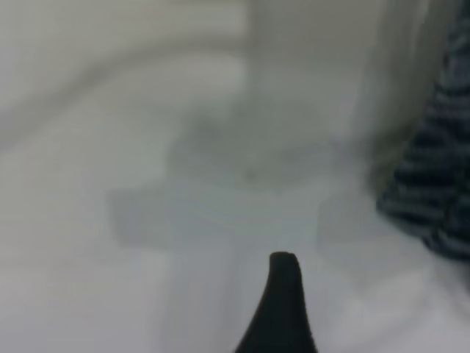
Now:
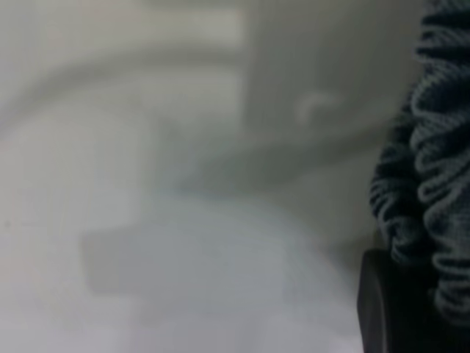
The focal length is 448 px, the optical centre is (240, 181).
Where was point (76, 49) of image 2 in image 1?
out of view
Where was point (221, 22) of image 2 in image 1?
out of view
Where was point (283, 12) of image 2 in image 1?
out of view
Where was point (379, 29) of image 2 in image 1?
out of view
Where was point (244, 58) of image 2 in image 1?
out of view
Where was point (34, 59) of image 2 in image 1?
out of view
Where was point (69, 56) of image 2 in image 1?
out of view
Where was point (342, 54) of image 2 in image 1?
out of view
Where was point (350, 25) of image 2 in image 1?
out of view
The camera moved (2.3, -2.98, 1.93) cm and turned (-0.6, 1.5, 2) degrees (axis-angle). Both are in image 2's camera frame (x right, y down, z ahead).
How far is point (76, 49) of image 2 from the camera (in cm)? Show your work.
Match in image 1: out of view, so can't triangulate
Depth by eye ≈ 10.1 cm
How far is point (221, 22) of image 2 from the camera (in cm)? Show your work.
Match in image 1: out of view, so can't triangulate
Depth by eye ≈ 10.2 cm
